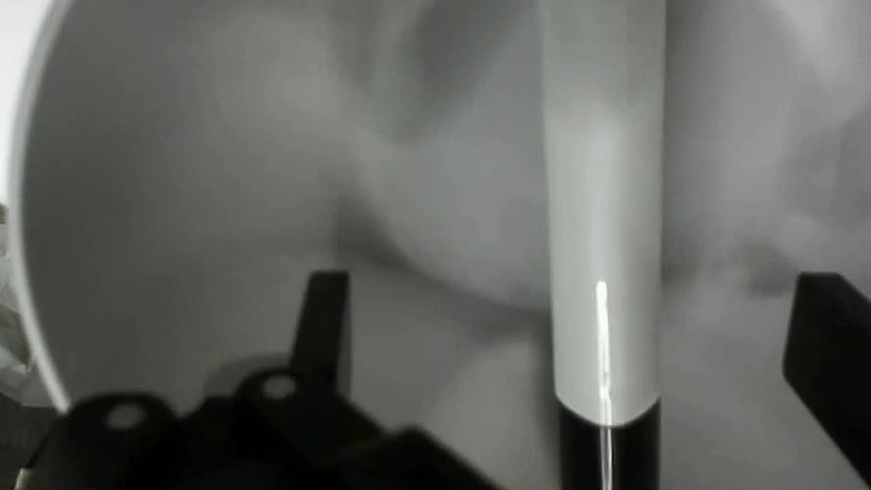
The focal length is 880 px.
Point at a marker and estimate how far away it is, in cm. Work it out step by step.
Position in the image: (607, 135)
Edge pixels: (545, 146), (663, 145)
Size in the image = sqrt((663 - 545)^2 + (146 - 145)^2) = 118 px
Real size: about 2.1 cm
Depth = focal length * real size / size in the image = 880 * 2.1 / 118 = 15.7 cm
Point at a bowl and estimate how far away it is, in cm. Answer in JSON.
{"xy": [191, 135], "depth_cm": 14.7}
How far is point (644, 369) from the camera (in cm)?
17.6
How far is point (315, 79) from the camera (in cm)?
16.9
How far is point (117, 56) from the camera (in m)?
0.12
